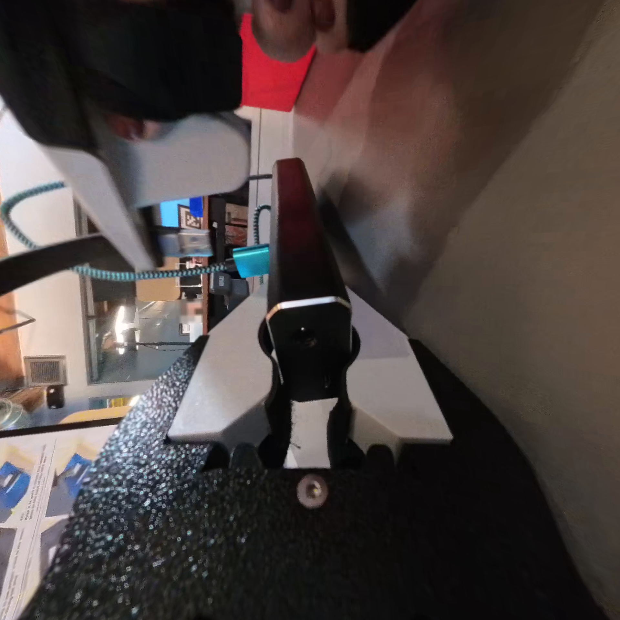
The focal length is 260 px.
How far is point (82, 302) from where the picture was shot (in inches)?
130.91

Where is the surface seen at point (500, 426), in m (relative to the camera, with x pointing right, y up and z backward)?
(0.047, -0.029, -0.065)

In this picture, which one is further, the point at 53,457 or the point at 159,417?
the point at 53,457

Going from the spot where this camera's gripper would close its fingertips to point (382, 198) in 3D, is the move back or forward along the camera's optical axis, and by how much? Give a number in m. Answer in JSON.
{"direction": "back", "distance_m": 0.029}

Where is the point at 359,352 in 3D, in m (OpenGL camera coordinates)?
(0.017, -0.014, -0.087)

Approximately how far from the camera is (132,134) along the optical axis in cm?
8.2

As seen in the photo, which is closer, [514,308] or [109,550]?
[109,550]

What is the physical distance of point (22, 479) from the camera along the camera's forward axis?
1.555 ft

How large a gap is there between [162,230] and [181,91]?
0.213 feet

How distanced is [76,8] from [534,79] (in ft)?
0.348

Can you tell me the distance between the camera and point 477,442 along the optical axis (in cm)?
6.2

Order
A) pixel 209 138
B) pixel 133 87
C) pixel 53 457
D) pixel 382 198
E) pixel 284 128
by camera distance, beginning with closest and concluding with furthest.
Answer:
pixel 133 87
pixel 209 138
pixel 382 198
pixel 284 128
pixel 53 457

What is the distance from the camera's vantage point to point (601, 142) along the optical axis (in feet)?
0.173

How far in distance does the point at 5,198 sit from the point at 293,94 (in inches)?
172.71

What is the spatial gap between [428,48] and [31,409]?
4.738 meters

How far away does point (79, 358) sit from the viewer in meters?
3.427

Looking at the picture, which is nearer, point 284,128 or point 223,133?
point 223,133

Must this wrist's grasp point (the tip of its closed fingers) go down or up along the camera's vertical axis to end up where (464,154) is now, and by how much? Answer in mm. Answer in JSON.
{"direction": "up", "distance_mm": 34}

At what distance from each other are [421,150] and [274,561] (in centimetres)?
12.7

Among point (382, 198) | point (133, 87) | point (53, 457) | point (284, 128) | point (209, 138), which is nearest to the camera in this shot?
point (133, 87)

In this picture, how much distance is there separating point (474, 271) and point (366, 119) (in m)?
0.110

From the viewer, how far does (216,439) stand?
0.204ft

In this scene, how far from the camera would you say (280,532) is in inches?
1.75

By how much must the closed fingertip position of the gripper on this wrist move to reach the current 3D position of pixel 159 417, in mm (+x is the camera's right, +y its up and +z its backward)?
(-39, -43, 86)

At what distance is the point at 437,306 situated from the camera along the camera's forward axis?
0.301 ft

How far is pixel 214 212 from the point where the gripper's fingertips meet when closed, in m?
1.745

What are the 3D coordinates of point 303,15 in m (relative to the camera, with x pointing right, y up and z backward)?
(-0.002, 0.085, -0.075)
